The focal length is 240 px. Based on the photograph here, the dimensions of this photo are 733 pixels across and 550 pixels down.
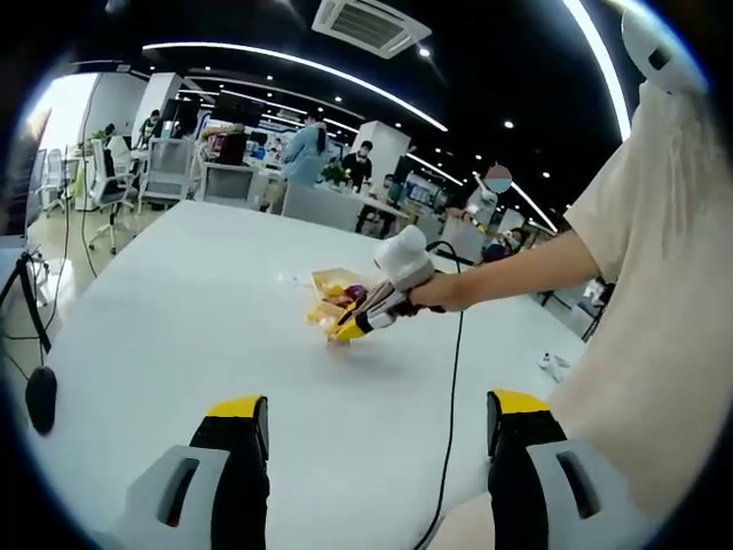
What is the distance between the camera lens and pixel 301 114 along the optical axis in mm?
5186

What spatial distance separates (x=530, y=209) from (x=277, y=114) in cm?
709.9

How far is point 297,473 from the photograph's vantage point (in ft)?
0.651

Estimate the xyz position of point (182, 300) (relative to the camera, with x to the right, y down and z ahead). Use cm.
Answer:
(-35.1, 3.2, 34.6)

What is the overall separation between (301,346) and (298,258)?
0.371 meters

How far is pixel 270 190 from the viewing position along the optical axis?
9.360 feet

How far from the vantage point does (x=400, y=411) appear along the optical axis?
340 mm

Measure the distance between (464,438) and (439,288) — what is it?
0.837 feet

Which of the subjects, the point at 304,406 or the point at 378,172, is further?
the point at 378,172

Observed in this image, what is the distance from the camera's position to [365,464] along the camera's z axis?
0.240m

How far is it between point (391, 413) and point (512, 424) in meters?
0.297

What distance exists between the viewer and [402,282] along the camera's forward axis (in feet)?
1.089

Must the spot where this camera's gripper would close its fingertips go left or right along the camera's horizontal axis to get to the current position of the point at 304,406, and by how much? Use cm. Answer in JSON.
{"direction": "left", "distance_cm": 9.1}

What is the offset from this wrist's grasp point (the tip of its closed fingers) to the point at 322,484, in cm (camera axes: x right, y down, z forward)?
(-5.4, 17.2, 7.3)

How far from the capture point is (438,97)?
313.6cm

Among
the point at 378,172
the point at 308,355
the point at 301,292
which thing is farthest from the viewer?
the point at 378,172

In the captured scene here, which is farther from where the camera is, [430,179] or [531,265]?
[430,179]

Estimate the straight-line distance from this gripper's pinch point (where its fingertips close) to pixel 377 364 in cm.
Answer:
31.6

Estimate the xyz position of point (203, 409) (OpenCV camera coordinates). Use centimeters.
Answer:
(-20.6, 15.3, 21.1)

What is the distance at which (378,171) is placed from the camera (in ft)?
17.235

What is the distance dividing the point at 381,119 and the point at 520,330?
573.8 centimetres

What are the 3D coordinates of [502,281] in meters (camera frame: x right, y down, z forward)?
(0.172, -0.003, 0.292)

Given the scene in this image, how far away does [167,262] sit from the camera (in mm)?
408

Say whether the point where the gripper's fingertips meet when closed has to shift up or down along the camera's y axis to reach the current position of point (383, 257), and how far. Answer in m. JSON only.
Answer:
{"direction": "up", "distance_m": 0.086}

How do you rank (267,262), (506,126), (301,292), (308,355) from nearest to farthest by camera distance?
(308,355) < (301,292) < (267,262) < (506,126)

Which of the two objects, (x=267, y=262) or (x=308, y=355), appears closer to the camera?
(x=308, y=355)

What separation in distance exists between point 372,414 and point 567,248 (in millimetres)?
352
